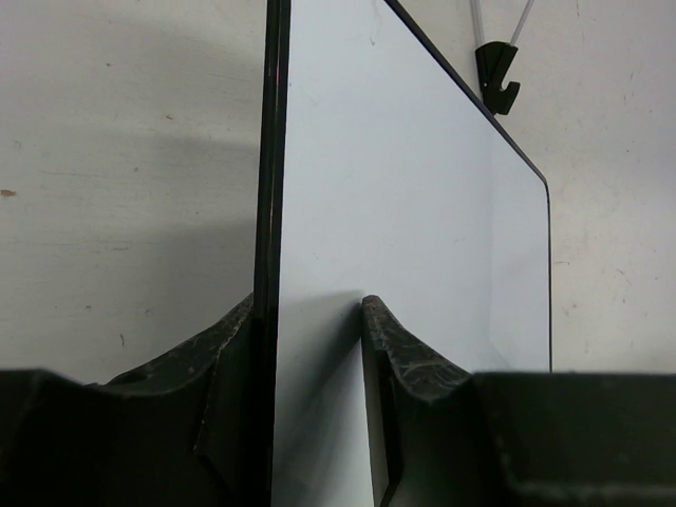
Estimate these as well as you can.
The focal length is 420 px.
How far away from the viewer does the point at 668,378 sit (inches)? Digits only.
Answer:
1.3
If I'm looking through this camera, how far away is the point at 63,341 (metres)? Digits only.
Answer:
0.244
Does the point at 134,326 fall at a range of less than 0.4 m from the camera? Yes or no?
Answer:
Yes.
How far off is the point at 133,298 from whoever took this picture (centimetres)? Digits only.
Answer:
26.3
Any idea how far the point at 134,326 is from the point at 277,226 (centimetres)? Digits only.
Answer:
19.0
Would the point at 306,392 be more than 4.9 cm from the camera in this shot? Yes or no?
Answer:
Yes.
